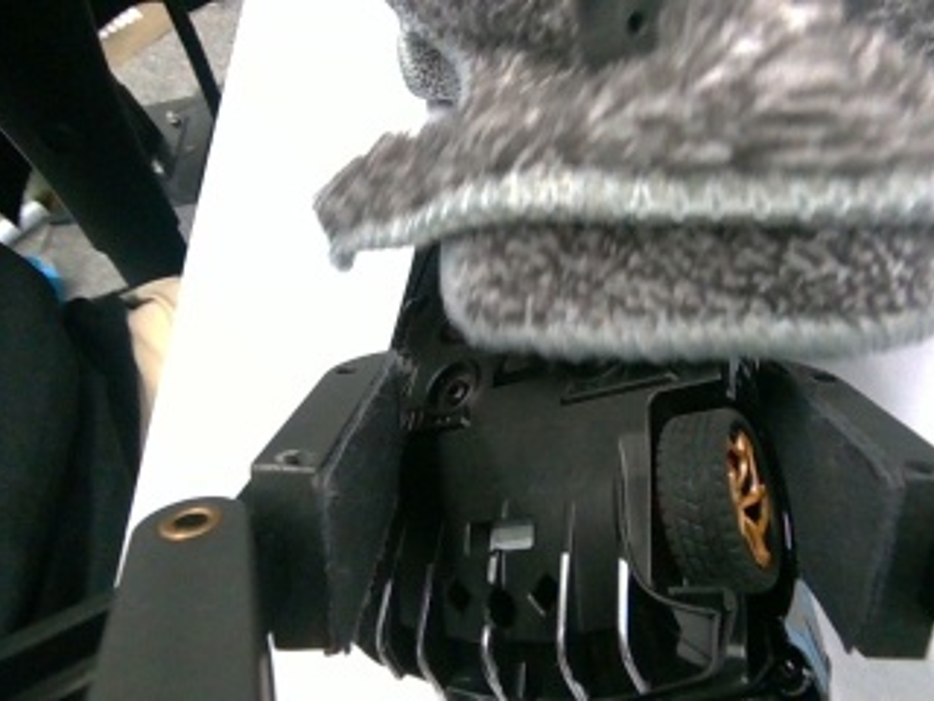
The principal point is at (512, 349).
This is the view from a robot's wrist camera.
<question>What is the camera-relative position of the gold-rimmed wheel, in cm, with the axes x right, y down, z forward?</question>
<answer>2.2, 1.6, 6.9</answer>
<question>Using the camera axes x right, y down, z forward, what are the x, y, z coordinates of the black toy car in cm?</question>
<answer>0.3, 1.7, 8.0</answer>
